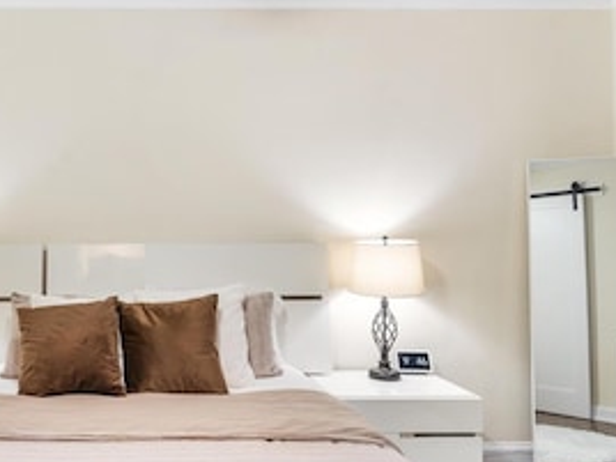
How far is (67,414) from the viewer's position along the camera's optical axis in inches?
92.1

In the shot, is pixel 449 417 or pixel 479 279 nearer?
pixel 449 417

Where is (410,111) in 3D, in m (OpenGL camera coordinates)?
(0.49, 0.61, -3.95)

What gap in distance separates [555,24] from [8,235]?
3022mm

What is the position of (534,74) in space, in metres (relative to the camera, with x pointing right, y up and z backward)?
(1.11, 0.80, -4.09)

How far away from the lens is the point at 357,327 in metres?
3.89

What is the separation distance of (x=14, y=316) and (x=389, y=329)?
1.90 meters

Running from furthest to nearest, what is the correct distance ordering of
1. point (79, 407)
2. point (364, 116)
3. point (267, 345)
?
point (364, 116) → point (267, 345) → point (79, 407)

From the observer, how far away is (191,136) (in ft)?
12.1

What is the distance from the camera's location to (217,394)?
2.77 m

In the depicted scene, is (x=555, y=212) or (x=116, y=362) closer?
(x=116, y=362)

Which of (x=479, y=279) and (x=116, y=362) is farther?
(x=479, y=279)

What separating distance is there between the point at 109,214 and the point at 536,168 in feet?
7.17

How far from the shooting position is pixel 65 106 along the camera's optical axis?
3.53 meters

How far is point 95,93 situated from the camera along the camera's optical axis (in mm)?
3564

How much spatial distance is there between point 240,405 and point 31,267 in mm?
1477

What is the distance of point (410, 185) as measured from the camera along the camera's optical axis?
395 centimetres

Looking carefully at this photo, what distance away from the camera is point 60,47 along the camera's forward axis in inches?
139

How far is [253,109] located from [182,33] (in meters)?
0.53

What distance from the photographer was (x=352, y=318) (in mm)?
3892

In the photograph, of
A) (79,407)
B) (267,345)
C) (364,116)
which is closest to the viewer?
(79,407)

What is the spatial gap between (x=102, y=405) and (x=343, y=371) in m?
1.62

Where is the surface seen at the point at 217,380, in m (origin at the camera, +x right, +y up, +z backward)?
(-0.37, -0.59, -2.81)
